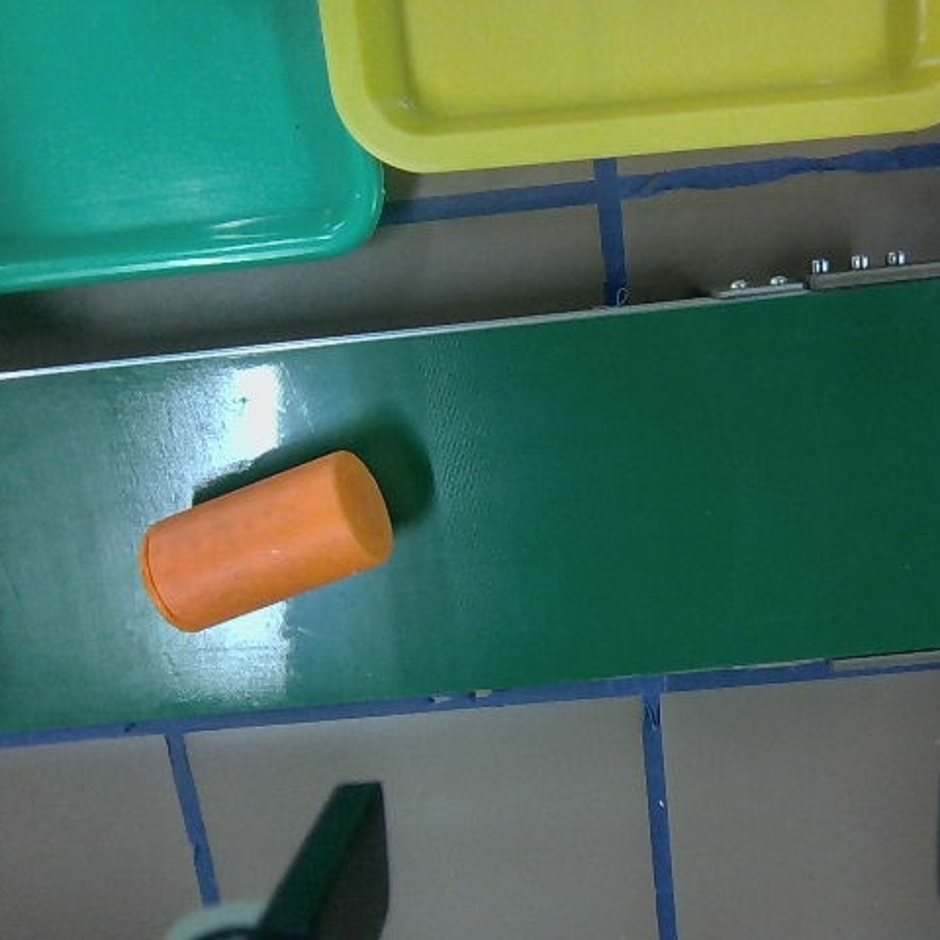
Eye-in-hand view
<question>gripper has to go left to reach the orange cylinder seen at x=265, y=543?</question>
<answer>Yes</answer>
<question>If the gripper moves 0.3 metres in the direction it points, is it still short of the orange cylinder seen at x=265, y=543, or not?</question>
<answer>No</answer>
